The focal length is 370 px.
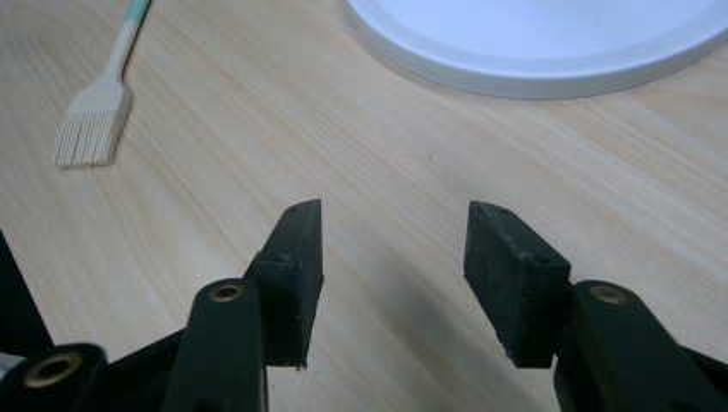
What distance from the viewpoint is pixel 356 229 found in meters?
0.150

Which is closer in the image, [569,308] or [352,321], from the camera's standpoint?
[569,308]

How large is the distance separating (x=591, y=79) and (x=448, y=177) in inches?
2.71

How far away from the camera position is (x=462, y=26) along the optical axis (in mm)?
170

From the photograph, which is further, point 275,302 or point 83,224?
point 83,224

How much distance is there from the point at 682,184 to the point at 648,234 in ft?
0.081

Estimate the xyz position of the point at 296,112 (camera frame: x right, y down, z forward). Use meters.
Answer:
(-0.032, -0.045, 0.179)

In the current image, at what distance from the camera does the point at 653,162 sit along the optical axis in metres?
0.141

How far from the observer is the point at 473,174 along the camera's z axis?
151 millimetres

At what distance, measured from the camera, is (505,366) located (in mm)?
122

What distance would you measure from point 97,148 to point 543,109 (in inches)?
8.30

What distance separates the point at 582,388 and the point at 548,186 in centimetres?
9.7

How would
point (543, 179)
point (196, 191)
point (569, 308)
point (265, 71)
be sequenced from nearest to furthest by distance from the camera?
point (569, 308)
point (543, 179)
point (196, 191)
point (265, 71)

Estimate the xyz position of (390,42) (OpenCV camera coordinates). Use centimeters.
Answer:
(1.3, -7.6, 17.3)

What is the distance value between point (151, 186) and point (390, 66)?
12.7cm

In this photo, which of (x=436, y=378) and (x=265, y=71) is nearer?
(x=436, y=378)

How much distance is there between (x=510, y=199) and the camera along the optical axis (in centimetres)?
14.4

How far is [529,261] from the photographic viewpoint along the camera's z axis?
0.069 m

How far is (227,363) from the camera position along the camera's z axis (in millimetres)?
52

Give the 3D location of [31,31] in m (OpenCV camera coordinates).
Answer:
(-0.217, -0.114, 0.243)

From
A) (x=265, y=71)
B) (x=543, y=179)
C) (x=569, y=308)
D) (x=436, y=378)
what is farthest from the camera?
(x=265, y=71)

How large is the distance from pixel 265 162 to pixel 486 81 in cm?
10.3

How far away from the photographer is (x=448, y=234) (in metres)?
0.143
